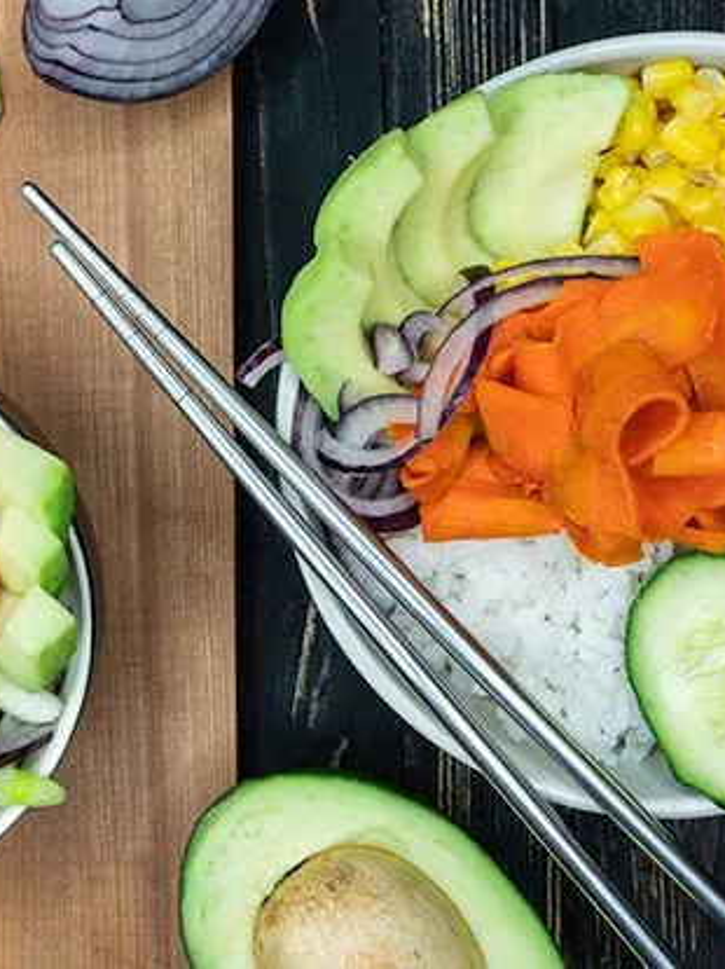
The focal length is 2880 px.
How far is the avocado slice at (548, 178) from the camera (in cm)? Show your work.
Opposite edges: (548, 73), (548, 257)
Physical size ~ 3.6 cm
Size in the image = 257 - 73 = 184 px
Distance from the camera = focal length * physical size / size in the image = 2880 * 3.6 / 184 = 56.3 cm
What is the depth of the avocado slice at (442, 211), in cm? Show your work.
Opposite edges: (445, 105), (438, 304)
Physical size ~ 4.0 cm
Size in the image = sqrt((445 - 438)**2 + (304 - 105)**2) = 199 px
Distance from the camera = focal length * physical size / size in the image = 2880 * 4.0 / 199 = 57.9 cm
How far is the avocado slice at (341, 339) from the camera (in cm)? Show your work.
Opposite edges: (319, 250), (363, 397)
Physical size ~ 3.0 cm
Size in the image = sqrt((363 - 319)**2 + (397 - 250)**2) = 153 px
Distance from the camera = focal length * physical size / size in the image = 2880 * 3.0 / 153 = 56.5 cm
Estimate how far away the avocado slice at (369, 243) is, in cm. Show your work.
Opposite edges: (395, 129), (398, 322)
Physical size ~ 3.8 cm
Size in the image = sqrt((398 - 395)**2 + (322 - 129)**2) = 193 px
Distance from the camera = focal length * physical size / size in the image = 2880 * 3.8 / 193 = 56.7 cm
